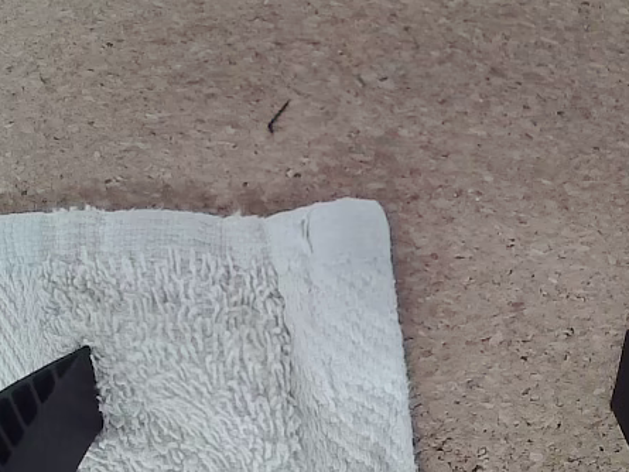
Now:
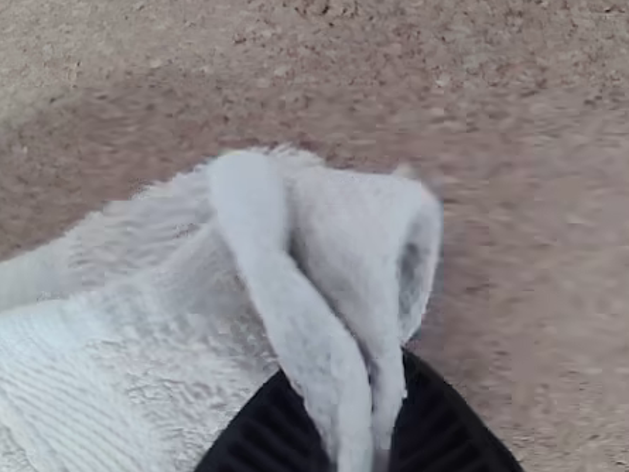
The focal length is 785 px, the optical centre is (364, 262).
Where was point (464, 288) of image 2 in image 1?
out of view
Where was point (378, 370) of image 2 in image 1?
out of view
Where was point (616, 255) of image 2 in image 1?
out of view
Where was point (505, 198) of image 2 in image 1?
out of view
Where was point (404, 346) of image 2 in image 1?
out of view
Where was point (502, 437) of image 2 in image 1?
out of view
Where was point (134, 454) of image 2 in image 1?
out of view
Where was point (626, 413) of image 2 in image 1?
out of view
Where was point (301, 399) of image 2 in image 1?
out of view
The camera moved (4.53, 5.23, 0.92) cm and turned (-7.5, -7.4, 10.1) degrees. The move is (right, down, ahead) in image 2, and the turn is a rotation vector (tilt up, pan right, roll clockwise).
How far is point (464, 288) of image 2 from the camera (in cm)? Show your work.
In image 1: out of view, so can't triangulate
Estimated depth ≈ 12.2 cm
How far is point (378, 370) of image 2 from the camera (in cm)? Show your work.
In image 1: out of view, so can't triangulate
Estimated depth ≈ 11.8 cm
